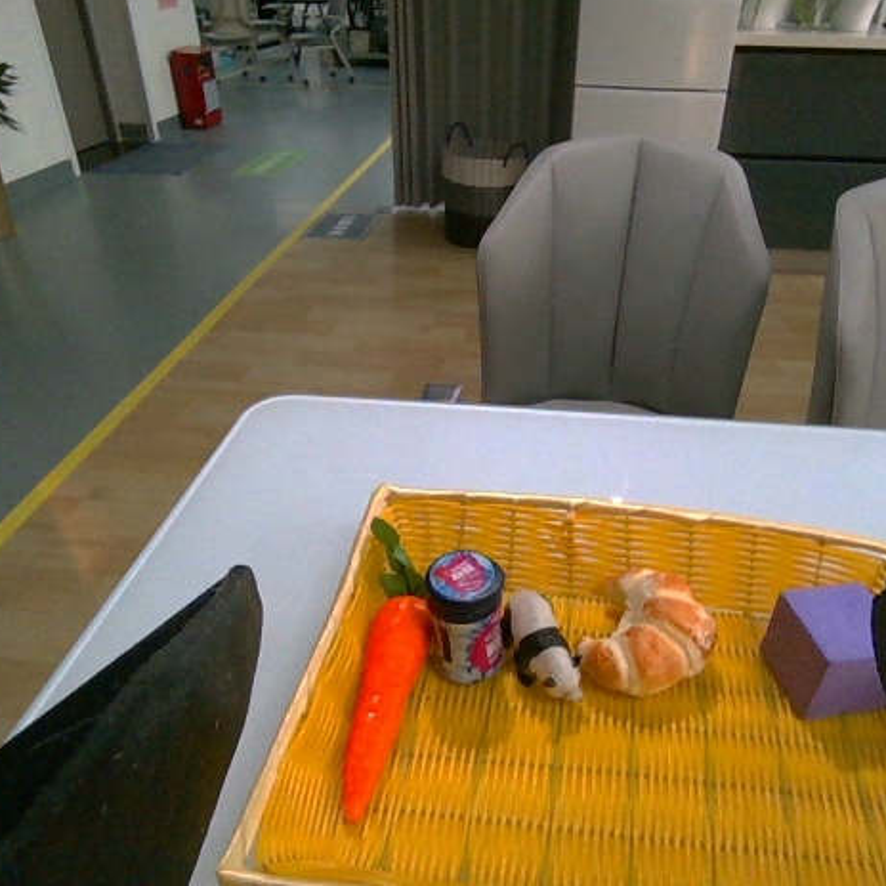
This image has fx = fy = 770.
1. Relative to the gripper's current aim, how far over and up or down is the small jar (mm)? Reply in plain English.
Aligning the claw with the small jar in the tool frame takes 22 millimeters to the left and 249 millimeters down.
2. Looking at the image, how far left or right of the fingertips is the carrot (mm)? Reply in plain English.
Measured left/right from the fingertips, the carrot sits 71 millimeters to the left.
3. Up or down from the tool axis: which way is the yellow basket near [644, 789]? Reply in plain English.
In the gripper's frame, the vertical direction toward the yellow basket near [644, 789] is down.
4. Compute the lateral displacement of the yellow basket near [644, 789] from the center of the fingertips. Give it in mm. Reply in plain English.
Seen from the wrist camera, the yellow basket is offset from the fingertips by 81 millimeters to the right.
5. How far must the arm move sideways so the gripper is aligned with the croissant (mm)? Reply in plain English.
Relative to the jaws, the side-to-side position of the croissant is 94 millimeters to the right.
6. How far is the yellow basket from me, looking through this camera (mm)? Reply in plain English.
The yellow basket is at a depth of 437 millimeters.
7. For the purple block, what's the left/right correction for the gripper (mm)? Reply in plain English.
The left-right offset of the purple block with respect to the end effector is 190 millimeters to the right.
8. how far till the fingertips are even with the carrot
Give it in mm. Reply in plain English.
The gripper's remaining advance to be level with the carrot is 233 millimeters.
